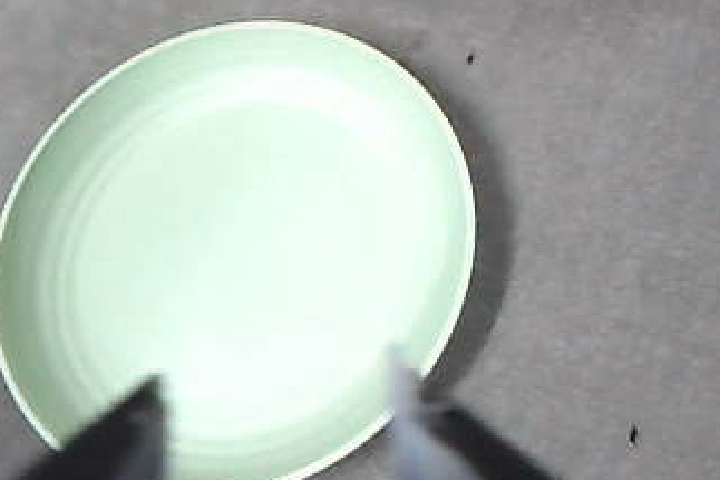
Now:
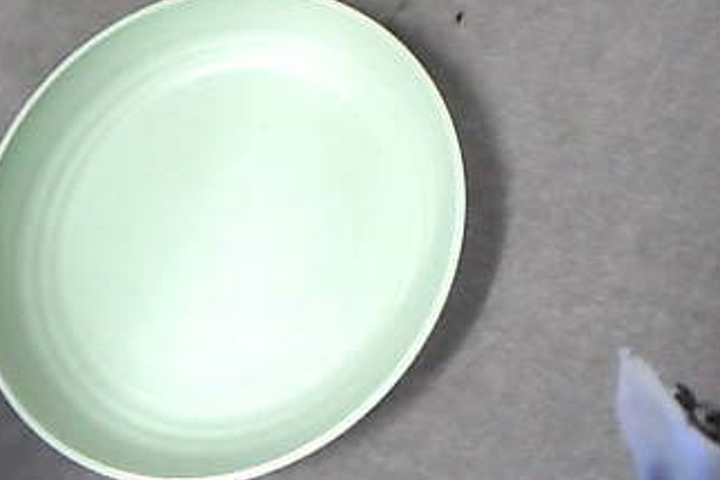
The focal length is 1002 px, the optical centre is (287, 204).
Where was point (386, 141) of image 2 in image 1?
[399, 174]
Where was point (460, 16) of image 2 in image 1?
[471, 58]
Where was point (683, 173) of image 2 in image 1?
[683, 212]
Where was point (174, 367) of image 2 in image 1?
[187, 386]
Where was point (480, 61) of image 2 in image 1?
[490, 101]
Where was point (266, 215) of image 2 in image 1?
[280, 241]
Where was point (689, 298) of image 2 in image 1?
[689, 331]
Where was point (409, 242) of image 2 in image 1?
[418, 270]
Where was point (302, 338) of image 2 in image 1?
[312, 361]
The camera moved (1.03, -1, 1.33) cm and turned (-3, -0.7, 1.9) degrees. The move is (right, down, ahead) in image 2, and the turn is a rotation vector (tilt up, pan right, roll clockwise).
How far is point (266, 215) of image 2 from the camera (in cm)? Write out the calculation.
Match in image 1: (280, 241)
Lens distortion: small
Corrected for the turn = (280, 241) rotated by (3, 0.7, -1.9) degrees = (293, 189)
Shift in x = 293 - 266 = 27 px
Pixels from centre = 293 - 287 = 6 px
Depth = (focal length * move right - pixels from centre * move ahead) / shift = (1002 * 1.03 - 6 * 1.33) / 27 = (1032.06 - 7.98) / 27 = 1024.08 / 27 = 37.9 cm
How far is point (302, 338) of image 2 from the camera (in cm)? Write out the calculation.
Match in image 1: (312, 361)
Lens distortion: small
Corrected for the turn = (312, 361) rotated by (3, 0.7, -1.9) degrees = (328, 307)
Shift in y = 307 - 338 = -31 px
Pixels from centre = 307 - 204 = 103 px
Depth = (focal length * move down - pixels from centre * move ahead) / shift = (1002 * (-1) - 103 * 1.33) / (-31) = (-1002 - 136.99) / (-31) = -1138.99 / (-31) = 36.7 cm
